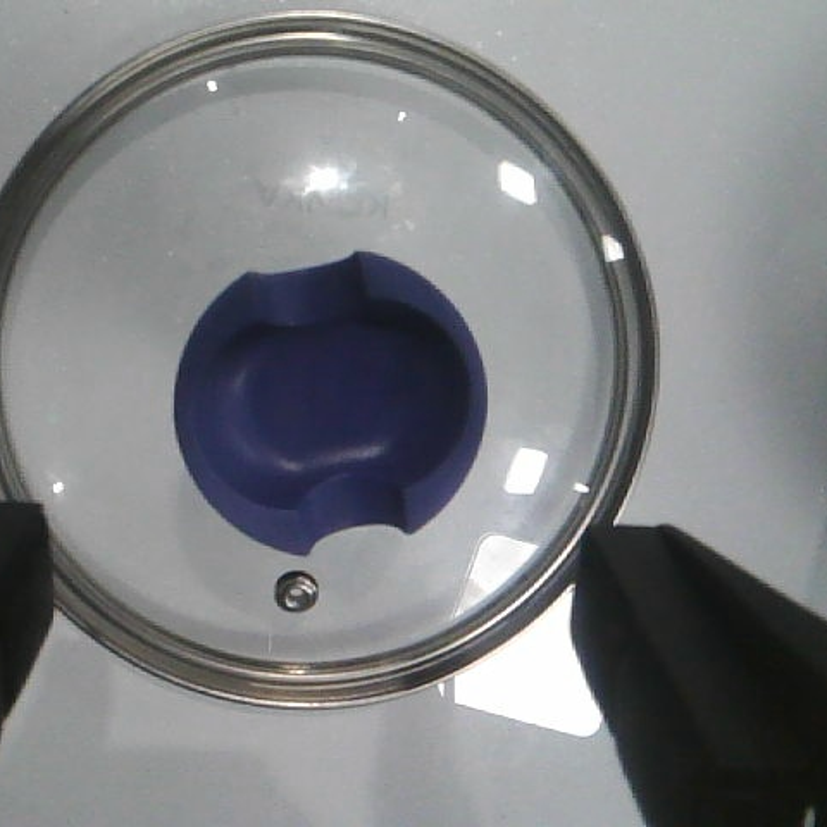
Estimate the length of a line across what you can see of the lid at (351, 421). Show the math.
True span ≈ 17.9 cm
Edges: (115, 69), (499, 641)
Apparent span = sqrt((499 - 115)^2 + (641 - 69)^2) = 689 px
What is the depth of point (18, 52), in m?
0.215
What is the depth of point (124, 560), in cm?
22.7
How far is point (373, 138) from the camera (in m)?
0.221
